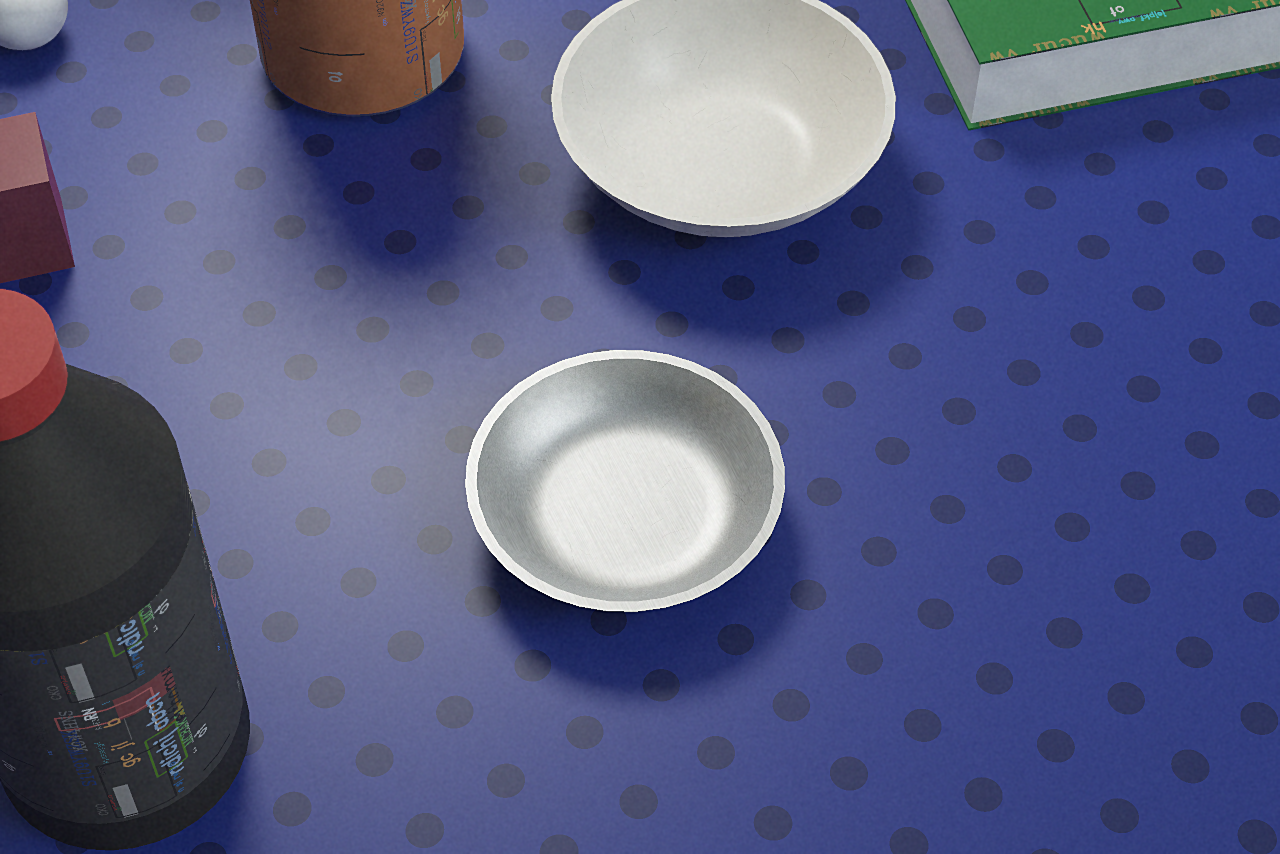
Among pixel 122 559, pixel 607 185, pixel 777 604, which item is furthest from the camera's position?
pixel 607 185

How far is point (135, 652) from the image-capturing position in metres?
0.51

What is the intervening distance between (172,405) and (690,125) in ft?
0.61

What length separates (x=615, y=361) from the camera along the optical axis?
64.8 cm

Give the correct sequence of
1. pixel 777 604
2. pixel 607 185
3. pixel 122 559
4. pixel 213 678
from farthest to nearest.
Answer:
pixel 607 185
pixel 777 604
pixel 213 678
pixel 122 559

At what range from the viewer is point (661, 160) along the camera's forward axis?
711 mm

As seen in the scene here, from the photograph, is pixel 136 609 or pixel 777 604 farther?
pixel 777 604

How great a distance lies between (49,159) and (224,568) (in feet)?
0.49

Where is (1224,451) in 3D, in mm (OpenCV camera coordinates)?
(166, 7, 651)

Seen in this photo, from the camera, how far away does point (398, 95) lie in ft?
2.36

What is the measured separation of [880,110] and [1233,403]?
136 millimetres

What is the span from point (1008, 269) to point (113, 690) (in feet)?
1.00

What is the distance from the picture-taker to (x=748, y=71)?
0.73m

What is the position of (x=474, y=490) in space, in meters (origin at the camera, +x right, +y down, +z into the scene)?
(-0.045, 0.017, 0.621)

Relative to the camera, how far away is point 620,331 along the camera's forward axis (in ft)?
2.22

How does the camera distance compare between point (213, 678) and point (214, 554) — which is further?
point (214, 554)

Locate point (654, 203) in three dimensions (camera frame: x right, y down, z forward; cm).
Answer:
(0.4, -6.8, 69.8)

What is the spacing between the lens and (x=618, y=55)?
0.72 m

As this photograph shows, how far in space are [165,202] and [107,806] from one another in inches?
8.64

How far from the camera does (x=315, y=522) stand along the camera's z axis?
636 millimetres

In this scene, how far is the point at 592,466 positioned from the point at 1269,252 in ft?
0.72

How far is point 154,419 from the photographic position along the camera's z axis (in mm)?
510

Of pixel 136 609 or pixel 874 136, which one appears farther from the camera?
pixel 874 136
